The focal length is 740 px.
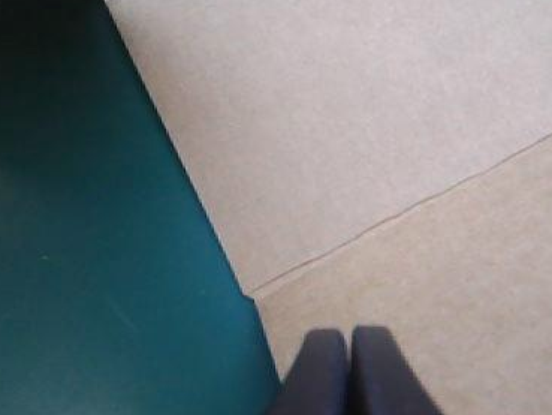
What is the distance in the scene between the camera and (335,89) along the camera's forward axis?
0.715 feet

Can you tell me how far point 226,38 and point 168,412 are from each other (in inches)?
4.29

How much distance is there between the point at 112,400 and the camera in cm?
20.7

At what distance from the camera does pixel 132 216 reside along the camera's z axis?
0.710ft

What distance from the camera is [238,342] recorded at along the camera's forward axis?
206 millimetres

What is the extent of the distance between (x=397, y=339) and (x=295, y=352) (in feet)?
0.092

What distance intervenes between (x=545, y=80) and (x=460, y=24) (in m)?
0.030

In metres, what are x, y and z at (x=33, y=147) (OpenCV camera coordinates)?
(-0.070, -0.018, 0.224)

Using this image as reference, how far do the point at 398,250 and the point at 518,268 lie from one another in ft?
0.110

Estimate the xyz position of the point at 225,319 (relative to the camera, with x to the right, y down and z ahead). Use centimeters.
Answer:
(-1.4, 3.1, 20.8)

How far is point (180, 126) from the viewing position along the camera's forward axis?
0.724 feet

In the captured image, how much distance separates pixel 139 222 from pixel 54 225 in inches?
0.95

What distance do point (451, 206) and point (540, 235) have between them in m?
0.026

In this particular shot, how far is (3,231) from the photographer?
0.721 feet

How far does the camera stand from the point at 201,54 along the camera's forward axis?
224 mm

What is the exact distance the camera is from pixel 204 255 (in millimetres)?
212

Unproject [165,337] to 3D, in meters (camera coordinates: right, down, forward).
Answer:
(-0.030, 0.036, 0.209)

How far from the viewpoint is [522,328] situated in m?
0.197
